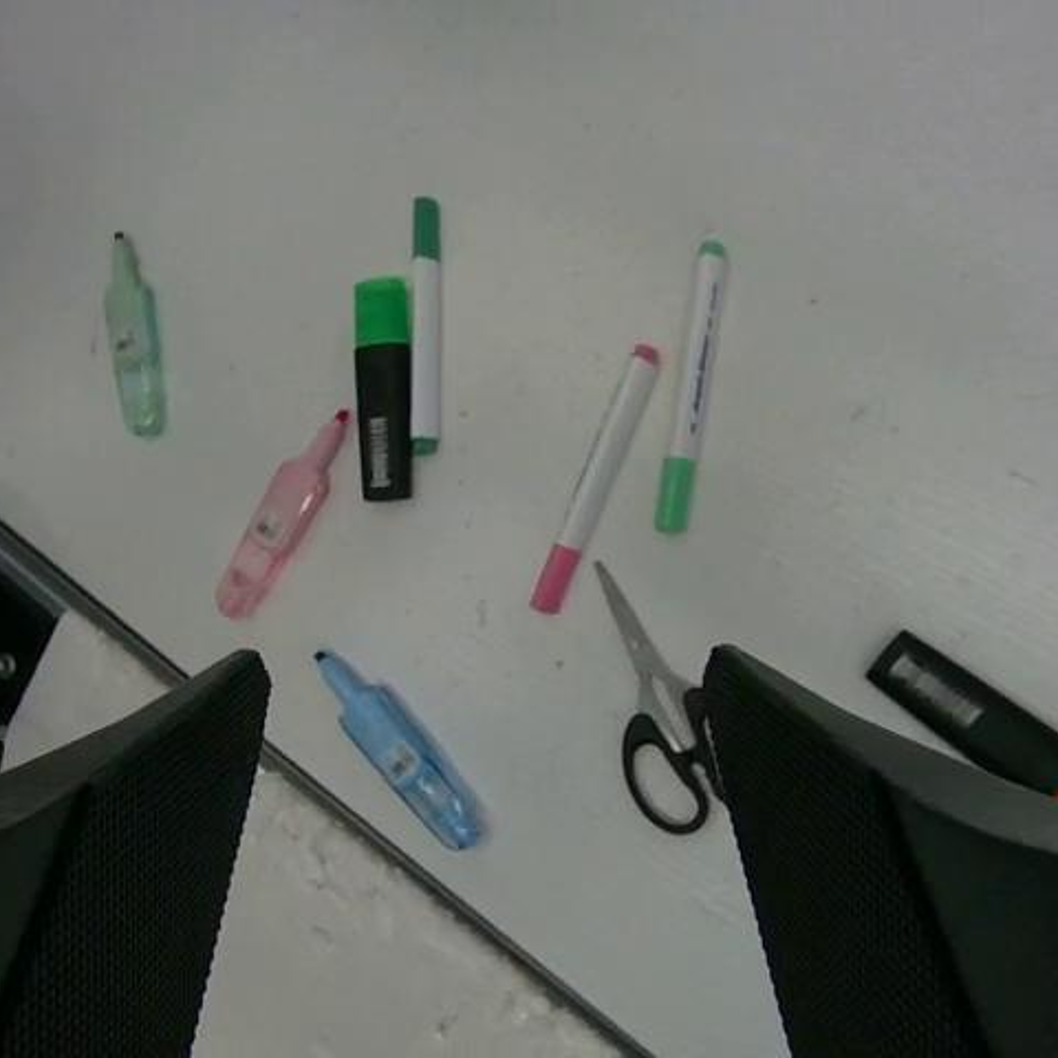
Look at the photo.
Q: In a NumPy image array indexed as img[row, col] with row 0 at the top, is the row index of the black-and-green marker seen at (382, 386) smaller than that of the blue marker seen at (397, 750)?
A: Yes
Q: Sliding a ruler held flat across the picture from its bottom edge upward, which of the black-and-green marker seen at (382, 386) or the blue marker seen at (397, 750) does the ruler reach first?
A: The blue marker
